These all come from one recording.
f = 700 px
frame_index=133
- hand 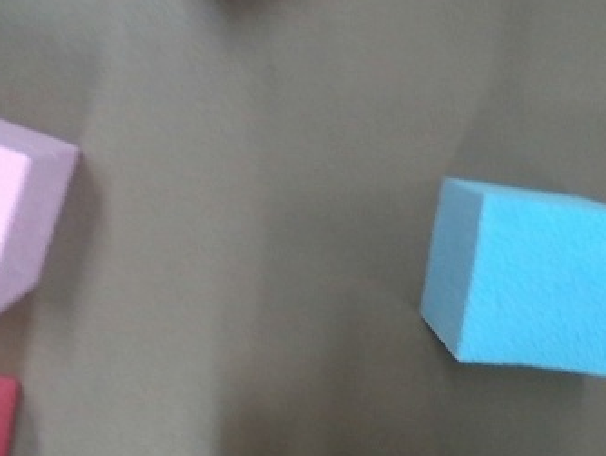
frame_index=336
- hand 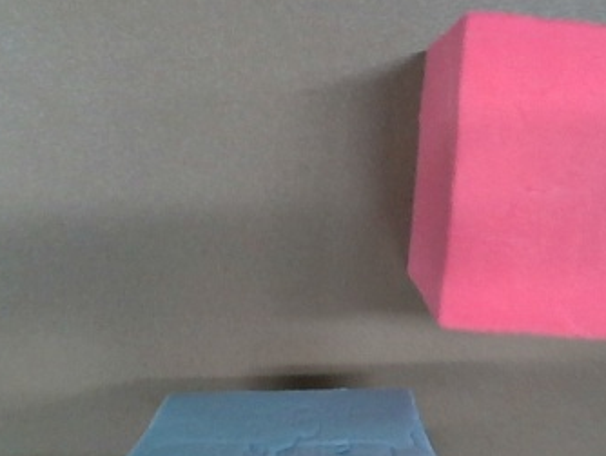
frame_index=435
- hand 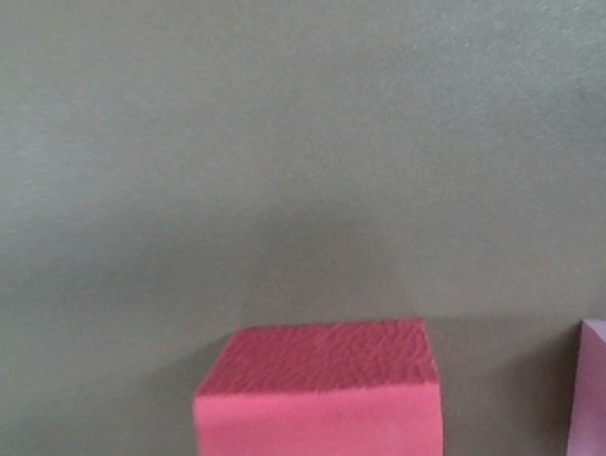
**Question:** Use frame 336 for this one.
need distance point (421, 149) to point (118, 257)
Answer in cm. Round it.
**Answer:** Roughly 9 centimetres.

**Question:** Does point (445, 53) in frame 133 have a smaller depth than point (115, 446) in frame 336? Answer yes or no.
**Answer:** No.

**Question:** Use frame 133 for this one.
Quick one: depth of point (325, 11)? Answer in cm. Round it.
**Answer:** Roughly 28 centimetres.

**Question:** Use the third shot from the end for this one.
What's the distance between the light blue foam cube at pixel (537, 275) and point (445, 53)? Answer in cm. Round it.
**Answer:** Roughly 10 centimetres.

